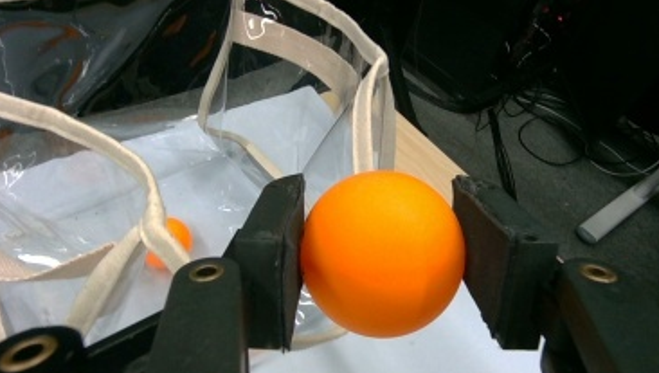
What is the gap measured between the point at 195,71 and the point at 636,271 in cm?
141.0

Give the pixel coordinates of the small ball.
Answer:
[173, 236]

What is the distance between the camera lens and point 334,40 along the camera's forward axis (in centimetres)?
28.2

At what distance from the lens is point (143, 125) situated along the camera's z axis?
376 mm

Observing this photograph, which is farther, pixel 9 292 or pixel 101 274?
pixel 9 292

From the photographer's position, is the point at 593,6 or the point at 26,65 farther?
the point at 593,6

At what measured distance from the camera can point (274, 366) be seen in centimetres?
28.9

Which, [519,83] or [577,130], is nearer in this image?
[577,130]

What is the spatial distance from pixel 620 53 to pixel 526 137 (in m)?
0.418

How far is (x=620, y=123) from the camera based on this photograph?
1619mm

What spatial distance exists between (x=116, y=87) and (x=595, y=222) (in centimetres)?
141.3

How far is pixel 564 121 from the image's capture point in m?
1.600

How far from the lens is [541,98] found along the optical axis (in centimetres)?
172.6

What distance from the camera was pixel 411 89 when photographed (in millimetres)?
1646

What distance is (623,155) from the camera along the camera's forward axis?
1.517 meters

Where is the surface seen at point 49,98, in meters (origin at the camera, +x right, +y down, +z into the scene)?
(-0.189, -0.060, 0.271)

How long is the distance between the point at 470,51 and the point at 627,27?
0.506 meters

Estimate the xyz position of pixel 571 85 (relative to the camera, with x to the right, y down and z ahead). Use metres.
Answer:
(1.003, -0.418, 1.564)
